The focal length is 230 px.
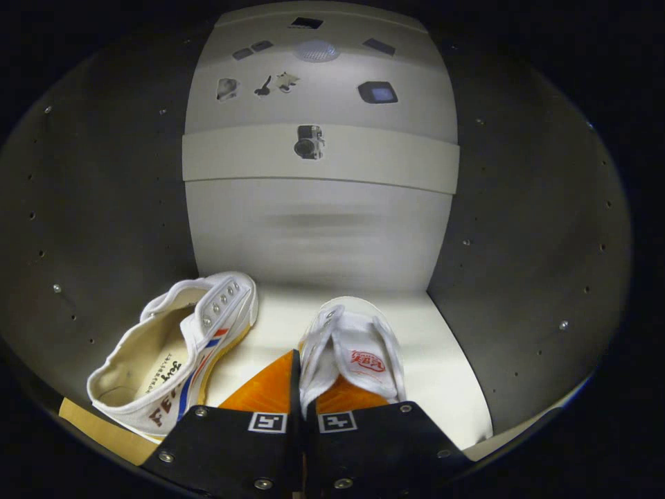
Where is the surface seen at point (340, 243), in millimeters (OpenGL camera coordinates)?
(10, 8, -274)

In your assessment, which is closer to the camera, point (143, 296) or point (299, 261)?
point (143, 296)

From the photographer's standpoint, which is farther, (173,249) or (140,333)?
(173,249)

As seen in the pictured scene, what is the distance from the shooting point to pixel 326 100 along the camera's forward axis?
0.665 feet

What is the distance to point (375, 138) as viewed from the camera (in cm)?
22.1

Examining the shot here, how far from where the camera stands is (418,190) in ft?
0.803

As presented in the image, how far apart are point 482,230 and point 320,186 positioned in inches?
7.17

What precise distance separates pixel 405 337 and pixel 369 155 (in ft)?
0.752

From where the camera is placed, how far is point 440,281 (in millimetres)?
272

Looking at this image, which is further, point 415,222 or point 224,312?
point 415,222

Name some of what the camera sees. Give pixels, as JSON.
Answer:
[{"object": "shoe cabinet", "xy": [97, 208]}]

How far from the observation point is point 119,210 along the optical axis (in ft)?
0.437

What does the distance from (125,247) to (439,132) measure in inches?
14.39

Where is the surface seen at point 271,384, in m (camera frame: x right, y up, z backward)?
(-0.029, -0.078, -0.092)

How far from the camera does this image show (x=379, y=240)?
27.2 cm

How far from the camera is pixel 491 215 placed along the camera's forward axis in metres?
0.179

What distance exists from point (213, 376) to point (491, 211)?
312 mm

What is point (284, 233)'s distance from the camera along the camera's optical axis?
268 mm
